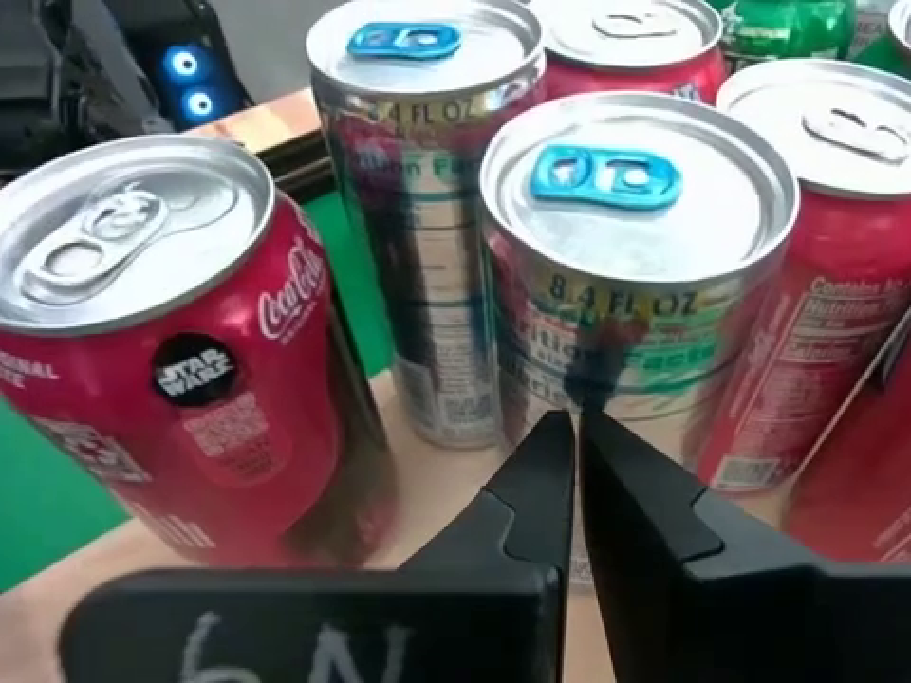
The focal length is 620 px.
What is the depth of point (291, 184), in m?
0.53
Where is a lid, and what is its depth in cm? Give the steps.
Position in the image: (634, 183)
Edge pixels: (483, 187), (796, 187)
Apparent size = 796 − 483 = 313 px
True size ≈ 5.2 cm
Depth = focal length × true size / apparent size = 620 × 5.2 / 313 = 10.3 cm
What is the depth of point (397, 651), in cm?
3.6
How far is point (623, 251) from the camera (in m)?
0.10
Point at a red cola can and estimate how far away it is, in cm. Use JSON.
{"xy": [141, 281], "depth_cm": 10.4}
